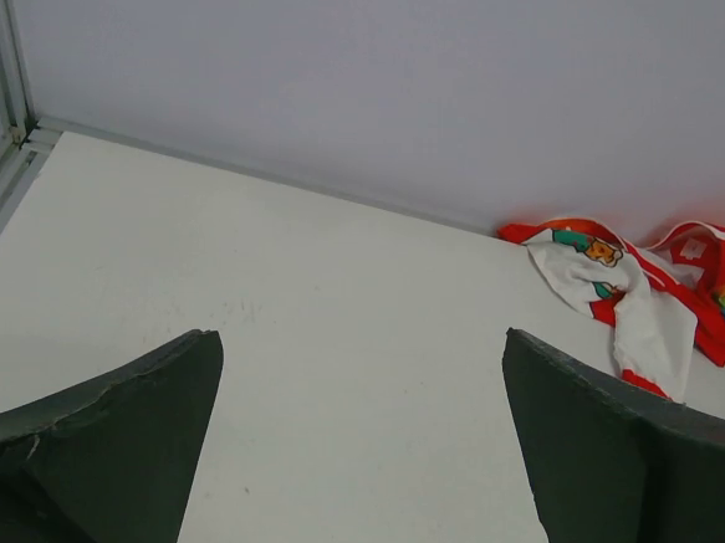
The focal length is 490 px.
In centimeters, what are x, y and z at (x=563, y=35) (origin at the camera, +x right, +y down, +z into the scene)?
(24.4, -28.7, 59.5)

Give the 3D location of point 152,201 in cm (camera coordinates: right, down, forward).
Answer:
(-26.7, -8.8, 61.6)

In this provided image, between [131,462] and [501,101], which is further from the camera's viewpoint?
[501,101]

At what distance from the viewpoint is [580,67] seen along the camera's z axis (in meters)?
0.626

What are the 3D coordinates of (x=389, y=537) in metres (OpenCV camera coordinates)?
(0.026, 0.254, 0.457)

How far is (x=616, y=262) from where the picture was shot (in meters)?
0.798

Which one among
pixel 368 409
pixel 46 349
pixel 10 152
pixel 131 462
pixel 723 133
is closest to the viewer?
pixel 131 462

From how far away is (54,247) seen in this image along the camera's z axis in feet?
1.738

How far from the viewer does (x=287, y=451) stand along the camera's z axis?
18.69 inches

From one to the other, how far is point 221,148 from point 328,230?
19.5 cm

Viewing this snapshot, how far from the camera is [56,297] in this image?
49.5 cm

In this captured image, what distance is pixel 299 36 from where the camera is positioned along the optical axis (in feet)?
1.927

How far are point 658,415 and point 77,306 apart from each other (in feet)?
1.767

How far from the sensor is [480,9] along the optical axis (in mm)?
569

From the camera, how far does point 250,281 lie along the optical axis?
1.932ft

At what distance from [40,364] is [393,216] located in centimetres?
49.8

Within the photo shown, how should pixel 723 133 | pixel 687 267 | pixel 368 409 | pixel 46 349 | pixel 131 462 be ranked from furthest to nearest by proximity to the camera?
pixel 687 267
pixel 723 133
pixel 368 409
pixel 46 349
pixel 131 462

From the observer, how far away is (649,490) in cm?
7.3

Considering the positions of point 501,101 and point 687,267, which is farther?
point 687,267

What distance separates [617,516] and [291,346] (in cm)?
48.8

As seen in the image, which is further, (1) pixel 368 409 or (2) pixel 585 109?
(2) pixel 585 109

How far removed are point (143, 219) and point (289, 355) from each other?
0.250 metres

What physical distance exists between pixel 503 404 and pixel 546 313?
19.9cm
